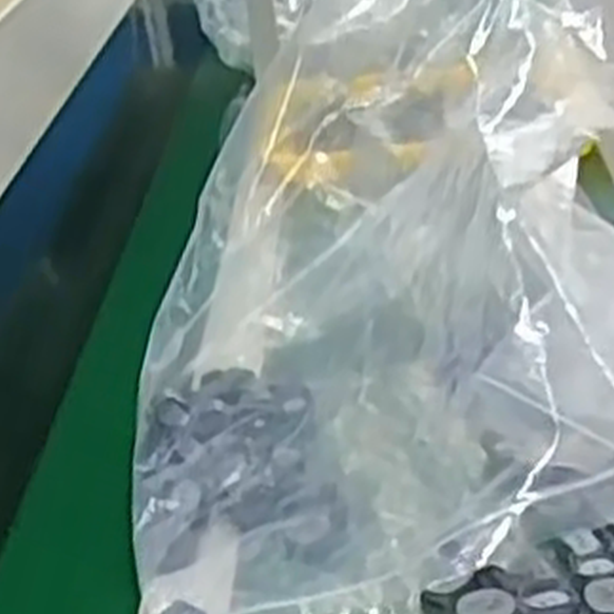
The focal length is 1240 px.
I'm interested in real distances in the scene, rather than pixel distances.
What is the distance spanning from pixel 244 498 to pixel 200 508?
24mm

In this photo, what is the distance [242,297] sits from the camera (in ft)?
3.10

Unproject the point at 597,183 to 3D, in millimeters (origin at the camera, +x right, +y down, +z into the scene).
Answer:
(240, -100, 1048)

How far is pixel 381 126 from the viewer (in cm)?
83.8

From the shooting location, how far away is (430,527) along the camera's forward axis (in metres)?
0.68

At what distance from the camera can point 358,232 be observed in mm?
868

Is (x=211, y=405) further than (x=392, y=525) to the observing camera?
Yes

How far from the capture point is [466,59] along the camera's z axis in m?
0.82

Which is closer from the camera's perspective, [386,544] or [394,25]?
[386,544]

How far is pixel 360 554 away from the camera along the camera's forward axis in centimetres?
65.2

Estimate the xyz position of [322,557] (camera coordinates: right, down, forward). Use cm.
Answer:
(0.8, 13.3, 65.1)

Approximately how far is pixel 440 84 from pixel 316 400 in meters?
0.23

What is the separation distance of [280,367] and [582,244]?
0.22 meters

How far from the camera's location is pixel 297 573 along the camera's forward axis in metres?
0.64

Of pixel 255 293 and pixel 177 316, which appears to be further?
pixel 255 293

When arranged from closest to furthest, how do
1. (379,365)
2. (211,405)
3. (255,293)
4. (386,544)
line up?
(386,544) → (211,405) → (379,365) → (255,293)

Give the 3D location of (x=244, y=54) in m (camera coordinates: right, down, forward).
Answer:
(-0.074, -0.294, 1.489)

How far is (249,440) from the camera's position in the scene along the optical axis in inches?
29.23

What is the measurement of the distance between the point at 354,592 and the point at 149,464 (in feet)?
0.53

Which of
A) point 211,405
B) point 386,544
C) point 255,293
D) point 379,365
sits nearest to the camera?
point 386,544

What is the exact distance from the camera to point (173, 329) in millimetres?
821

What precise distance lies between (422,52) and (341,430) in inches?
10.39

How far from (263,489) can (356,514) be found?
0.05m
